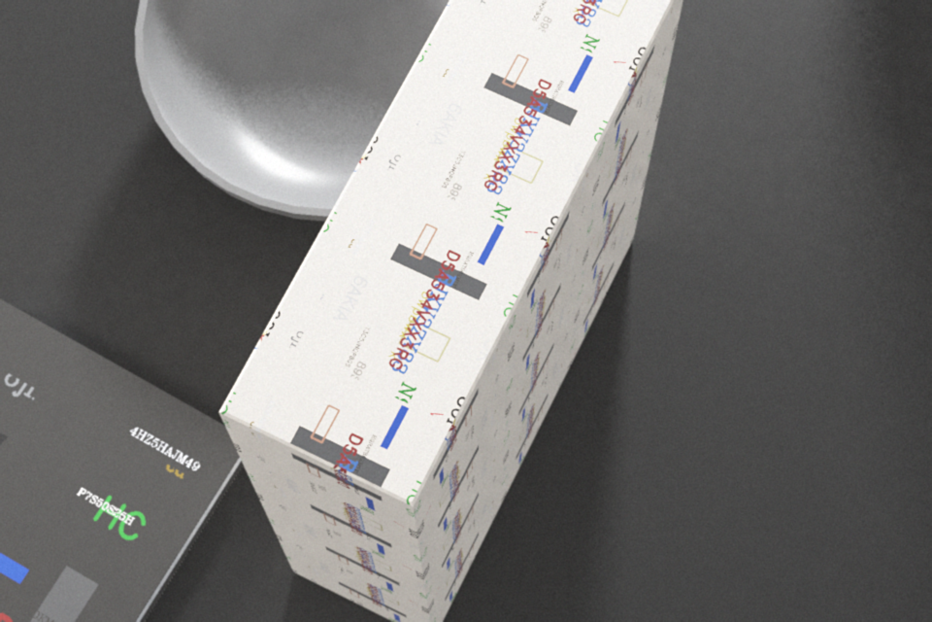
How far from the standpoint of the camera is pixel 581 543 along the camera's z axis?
0.686m

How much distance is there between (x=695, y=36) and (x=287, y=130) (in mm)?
170

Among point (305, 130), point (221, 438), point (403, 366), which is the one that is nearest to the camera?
point (403, 366)

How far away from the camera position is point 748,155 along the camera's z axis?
2.421ft

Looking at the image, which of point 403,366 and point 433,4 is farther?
point 433,4

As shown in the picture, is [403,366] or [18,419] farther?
[18,419]

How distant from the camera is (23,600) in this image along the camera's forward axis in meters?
0.668

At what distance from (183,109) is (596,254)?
19.2 cm

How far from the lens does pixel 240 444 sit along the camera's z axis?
0.513m

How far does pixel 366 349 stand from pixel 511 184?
0.061 m

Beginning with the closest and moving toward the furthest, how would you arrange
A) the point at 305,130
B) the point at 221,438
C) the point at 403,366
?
the point at 403,366 < the point at 221,438 < the point at 305,130

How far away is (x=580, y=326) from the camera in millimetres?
678

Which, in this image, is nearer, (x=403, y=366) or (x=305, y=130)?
(x=403, y=366)

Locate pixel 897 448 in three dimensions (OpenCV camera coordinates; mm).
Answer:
(162, 52, 697)

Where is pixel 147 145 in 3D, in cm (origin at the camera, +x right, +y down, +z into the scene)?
(-12.7, -6.6, 74.1)

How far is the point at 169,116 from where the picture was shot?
71.1cm

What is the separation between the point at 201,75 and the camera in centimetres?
73.7

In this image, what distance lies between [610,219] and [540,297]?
9.0 centimetres

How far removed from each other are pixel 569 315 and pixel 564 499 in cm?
9.3

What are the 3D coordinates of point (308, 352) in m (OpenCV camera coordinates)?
(-0.042, 0.011, 0.492)

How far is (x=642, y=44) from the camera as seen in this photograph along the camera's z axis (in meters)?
0.522

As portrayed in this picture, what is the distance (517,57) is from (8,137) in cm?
29.7

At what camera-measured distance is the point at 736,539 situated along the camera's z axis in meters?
0.686
